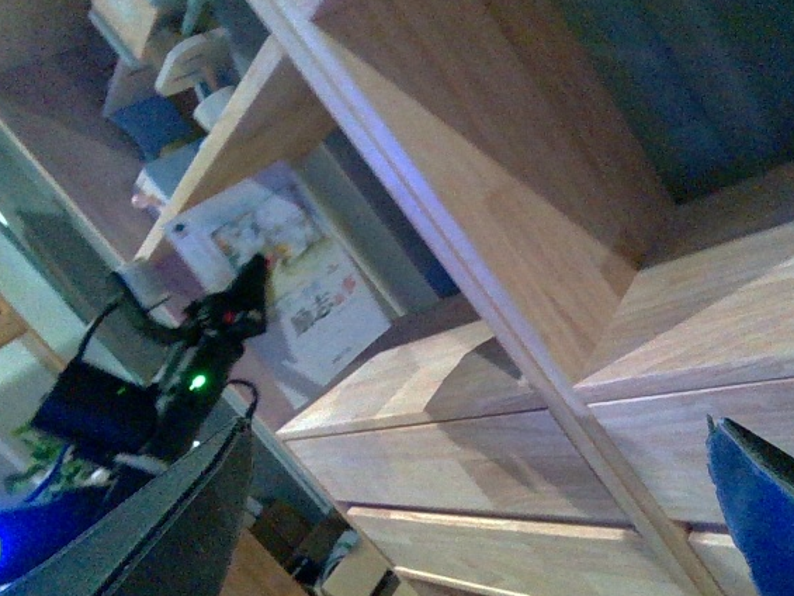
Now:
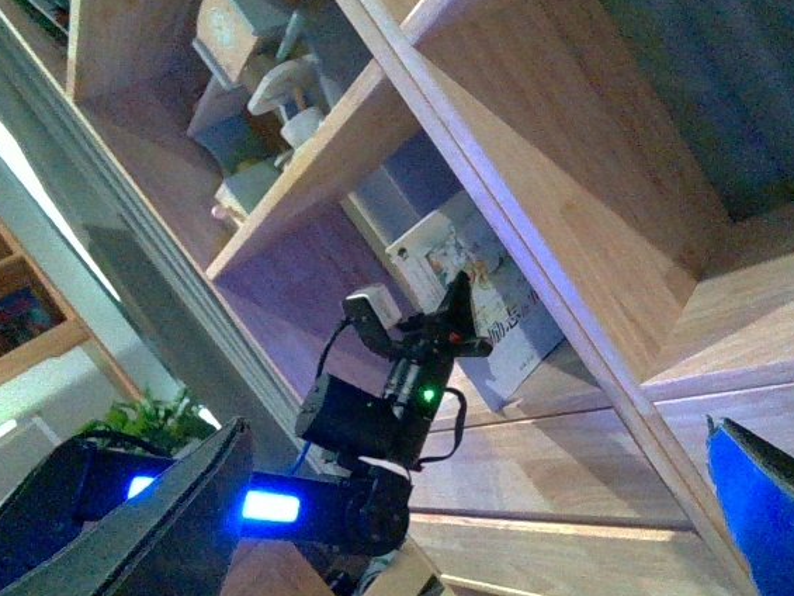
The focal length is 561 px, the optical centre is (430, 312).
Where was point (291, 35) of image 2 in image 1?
[196, 6]
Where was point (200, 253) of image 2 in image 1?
[123, 244]
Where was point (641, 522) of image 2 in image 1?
[582, 520]
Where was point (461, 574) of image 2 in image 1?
[414, 566]
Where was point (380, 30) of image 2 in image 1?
[274, 2]
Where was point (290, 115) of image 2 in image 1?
[205, 95]
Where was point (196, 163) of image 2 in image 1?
[114, 147]
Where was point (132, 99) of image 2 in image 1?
[37, 76]
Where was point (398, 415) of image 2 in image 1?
moved
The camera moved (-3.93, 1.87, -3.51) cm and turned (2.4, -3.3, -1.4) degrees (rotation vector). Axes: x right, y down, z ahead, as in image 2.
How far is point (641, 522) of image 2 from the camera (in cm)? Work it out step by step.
Match in image 1: (582, 520)
Lens distortion: small
With the camera's turn undone = (582, 520) rotated by (-2.4, 3.3, 1.4) degrees = (615, 555)
Parallax in y = 555 - 522 = 33 px
Pixels from centre = 555 - 312 = 243 px
Depth = (focal length * move down - pixels from centre * move ahead) / parallax = (561 * 1.87 - 243 * (-3.51)) / 33 = (1049.07 - (-852.93)) / 33 = 1902 / 33 = 57.6 cm
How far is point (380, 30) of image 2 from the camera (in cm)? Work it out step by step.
Match in image 1: (274, 2)
Lens distortion: small
With the camera's turn undone = (274, 2) rotated by (-2.4, 3.3, 1.4) degrees = (318, 33)
Parallax in x = 318 - 380 = -62 px
Pixels from centre = 318 - 430 = -112 px
Depth = (focal length * move right - pixels from centre * move ahead) / parallax = (561 * (-3.93) - (-112) * (-3.51)) / (-62) = (-2204.73 - 393.12) / (-62) = -2597.85 / (-62) = 41.9 cm
